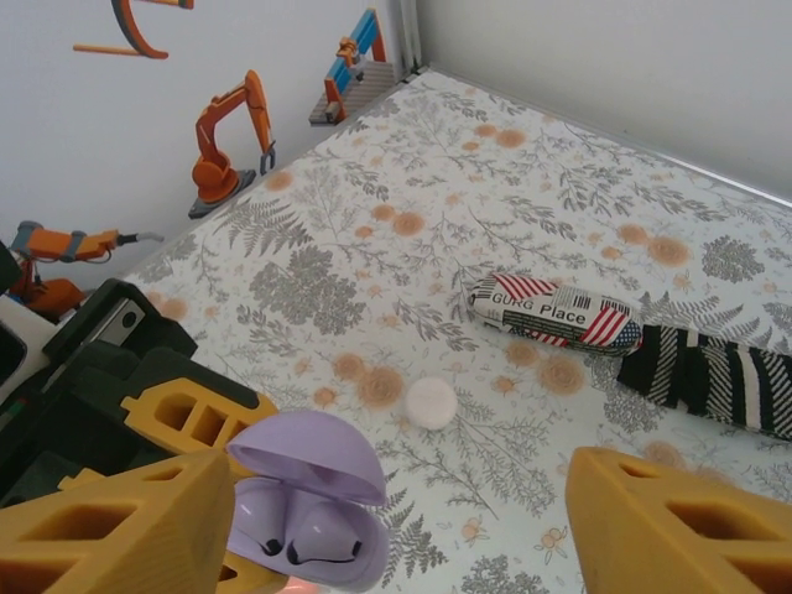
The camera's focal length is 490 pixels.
From the image, the width of the small white disc is estimated at 4.6cm.
For the earbud @ 326,537, the width is 1.6cm.
Measured in 3D, the distance from the earbud @ 326,537 to the small white disc @ 430,399 is 32.9cm.
